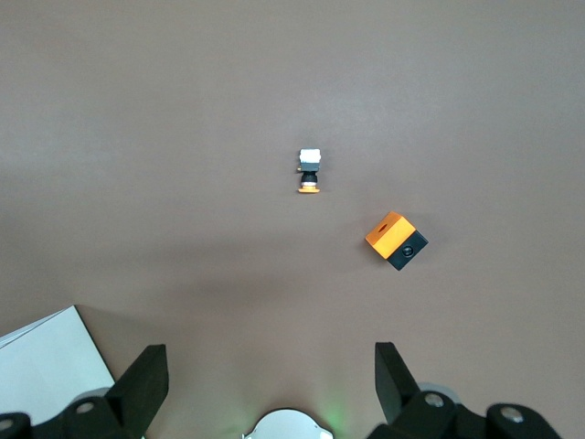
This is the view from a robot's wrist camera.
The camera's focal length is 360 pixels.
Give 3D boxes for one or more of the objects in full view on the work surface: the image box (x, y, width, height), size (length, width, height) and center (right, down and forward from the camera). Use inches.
- orange and black block: [366, 212, 62, 59]; [2.9, 2.9, 3.0]; [7.0, 1.2, 24.7] in

